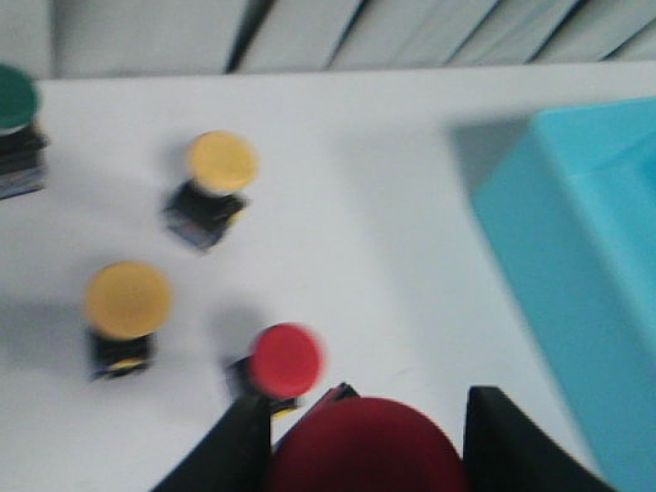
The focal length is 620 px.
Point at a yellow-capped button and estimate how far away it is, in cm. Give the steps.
Location: (128, 294)
Edges: (128, 261), (128, 339)
Size in the image = 339 - 261 = 78 px
Physical size: about 3.8 cm
Distance = focal length * physical size / size in the image = 620 * 3.8 / 78 = 30.2 cm
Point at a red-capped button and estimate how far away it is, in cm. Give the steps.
Location: (284, 364)
Edges: (258, 387), (311, 334)
Size in the image = sqrt((311 - 258)^2 + (387 - 334)^2) = 75 px
Physical size: about 3.9 cm
Distance = focal length * physical size / size in the image = 620 * 3.9 / 75 = 32.2 cm
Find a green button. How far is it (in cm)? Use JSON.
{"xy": [8, 98], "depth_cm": 31.7}
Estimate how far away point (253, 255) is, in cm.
42.1
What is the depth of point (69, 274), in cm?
36.5
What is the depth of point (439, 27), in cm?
51.9
